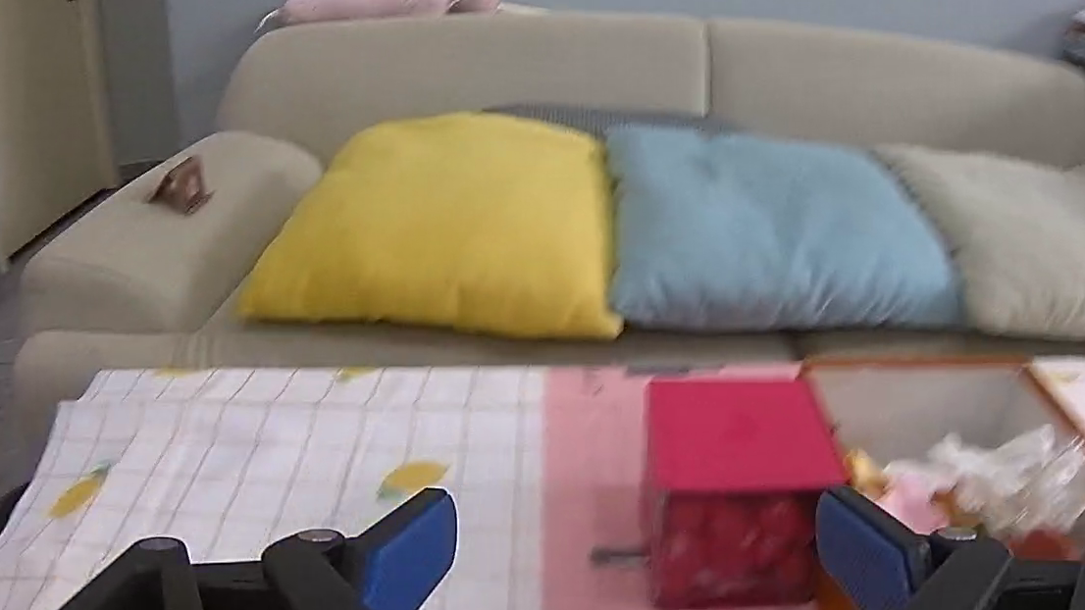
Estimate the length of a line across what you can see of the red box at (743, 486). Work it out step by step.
True span ≈ 15.9 cm
Opposite edges: (743, 380), (743, 604)
Span in pixels = 604 - 380 = 224 px
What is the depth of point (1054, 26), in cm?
151.0
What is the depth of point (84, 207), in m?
2.34
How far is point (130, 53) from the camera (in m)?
2.25
